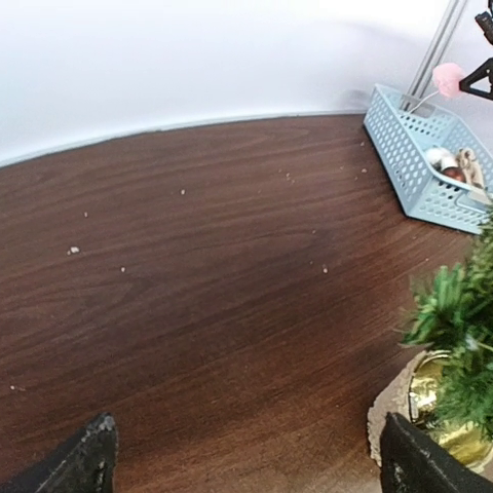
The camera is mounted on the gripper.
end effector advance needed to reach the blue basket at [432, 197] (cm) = 33.9
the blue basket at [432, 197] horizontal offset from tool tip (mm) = 239 right
